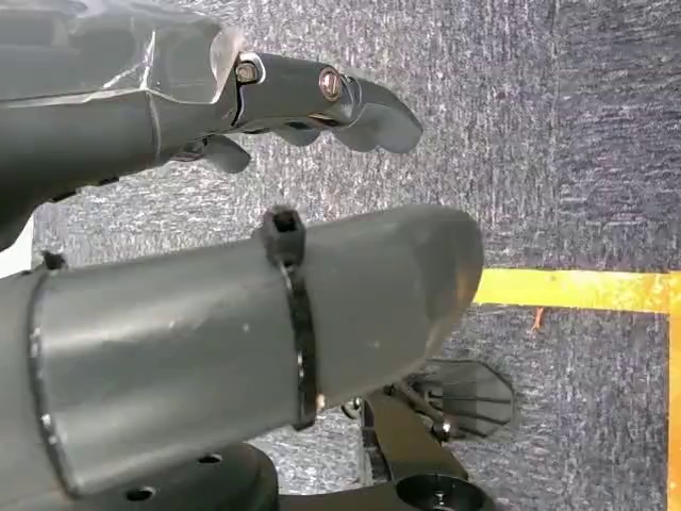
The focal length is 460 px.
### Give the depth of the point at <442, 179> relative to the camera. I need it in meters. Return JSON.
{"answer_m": 0.629}

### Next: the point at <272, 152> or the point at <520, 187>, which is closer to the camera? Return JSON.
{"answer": "point at <520, 187>"}

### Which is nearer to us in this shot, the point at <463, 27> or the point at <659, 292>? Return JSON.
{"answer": "point at <659, 292>"}

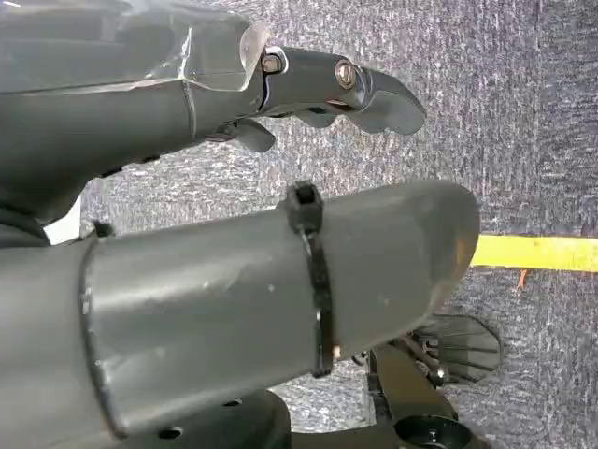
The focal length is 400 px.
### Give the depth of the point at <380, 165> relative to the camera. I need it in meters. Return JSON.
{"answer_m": 0.659}

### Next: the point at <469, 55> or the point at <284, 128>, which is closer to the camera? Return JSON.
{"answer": "point at <469, 55>"}

